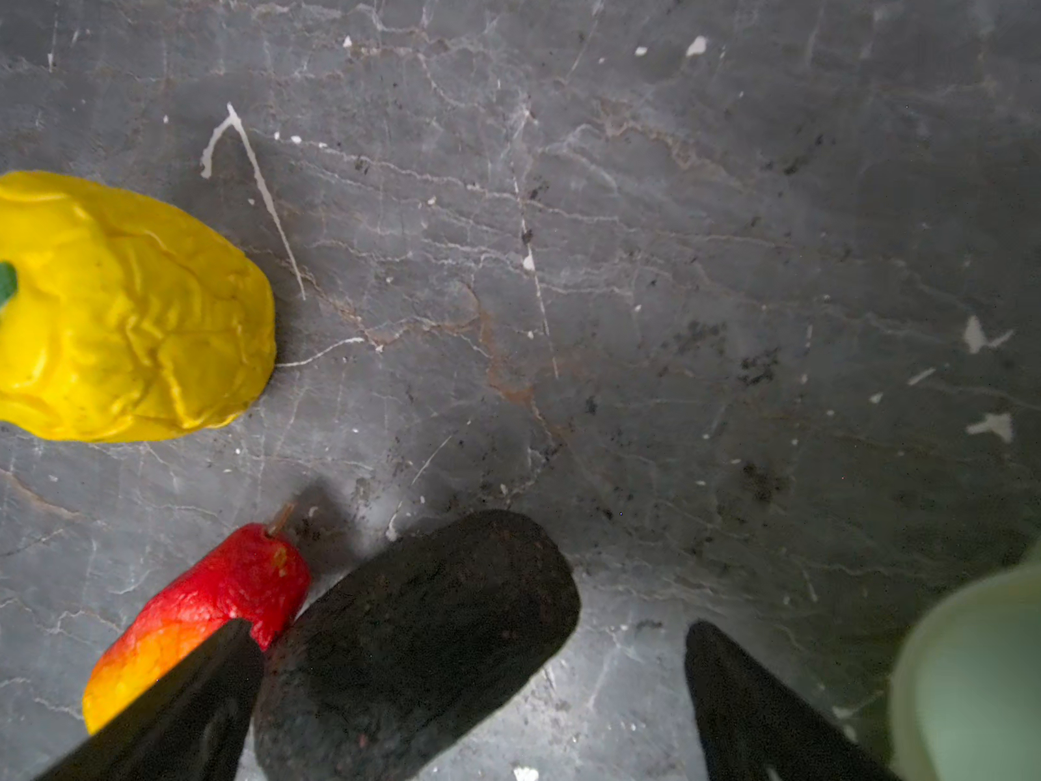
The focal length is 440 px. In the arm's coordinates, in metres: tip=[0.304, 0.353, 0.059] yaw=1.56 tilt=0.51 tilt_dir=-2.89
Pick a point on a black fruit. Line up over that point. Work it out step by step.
Black fruit: pixel (428, 610)
Going straight down, the gripper lands at: (477, 615)
Gap right in the picture ~ -0.012 m
Gap up in the picture ~ 0.001 m
Picture right, in the arm's axes = (cos(yaw), sin(yaw)) = (cos(1.56), sin(1.56)) = (0.011, 1.000)
Picture up, in the arm's axes = (-sin(yaw), cos(yaw)) = (-1.000, 0.011)
Move = gap right * picture right + gap up * picture up = -0.012 * (0.011, 1.000) + 0.001 * (-1.000, 0.011) = (-0.001, -0.012) m
New position = tip + move = (0.304, 0.353) + (-0.001, -0.012) = (0.303, 0.341) m
Distance to move = sqrt((-0.001)**2 + (-0.012)**2) = 0.012 m
Lined up before moving (within 0.02 m)? 0.012 < 0.02, so yes
